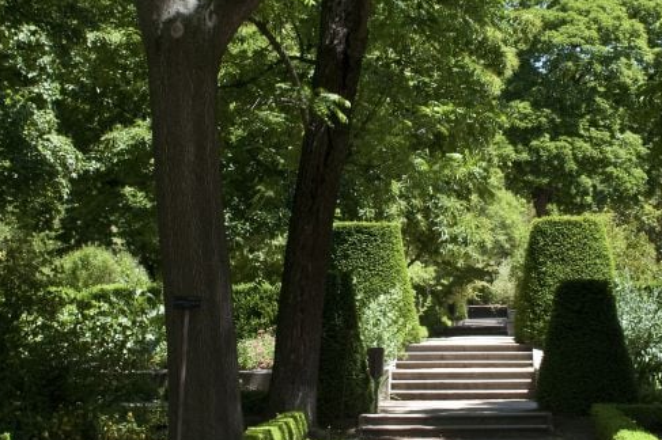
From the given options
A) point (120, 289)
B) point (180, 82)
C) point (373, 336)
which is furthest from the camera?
point (120, 289)

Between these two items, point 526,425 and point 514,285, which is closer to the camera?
point 526,425

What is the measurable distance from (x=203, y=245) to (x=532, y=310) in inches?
523

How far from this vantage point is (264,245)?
27.7 meters

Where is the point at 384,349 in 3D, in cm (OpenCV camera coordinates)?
(89, 216, 2215)

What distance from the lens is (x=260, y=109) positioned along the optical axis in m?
21.6

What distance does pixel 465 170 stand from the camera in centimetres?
2214

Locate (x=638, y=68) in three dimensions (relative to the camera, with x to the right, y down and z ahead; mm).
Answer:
(10396, -5128, 44237)

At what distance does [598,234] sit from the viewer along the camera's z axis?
23023mm

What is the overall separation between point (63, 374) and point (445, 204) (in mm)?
14112

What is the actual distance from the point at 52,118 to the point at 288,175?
4504mm

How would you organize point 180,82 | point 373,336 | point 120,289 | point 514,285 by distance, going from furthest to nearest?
1. point 514,285
2. point 120,289
3. point 373,336
4. point 180,82

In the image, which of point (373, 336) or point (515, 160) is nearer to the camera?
point (373, 336)

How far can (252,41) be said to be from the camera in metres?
21.2

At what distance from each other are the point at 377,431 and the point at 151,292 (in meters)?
5.17

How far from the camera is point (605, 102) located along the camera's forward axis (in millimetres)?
43744

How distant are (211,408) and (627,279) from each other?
53.5 feet

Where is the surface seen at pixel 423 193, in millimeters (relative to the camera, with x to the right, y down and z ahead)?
(1553, -445, 22178)

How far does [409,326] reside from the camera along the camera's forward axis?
26.6 m

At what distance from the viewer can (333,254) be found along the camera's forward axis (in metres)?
21.7

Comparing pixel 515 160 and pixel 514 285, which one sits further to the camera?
pixel 515 160

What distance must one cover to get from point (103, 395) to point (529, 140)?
2662 centimetres

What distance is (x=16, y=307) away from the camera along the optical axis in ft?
63.3
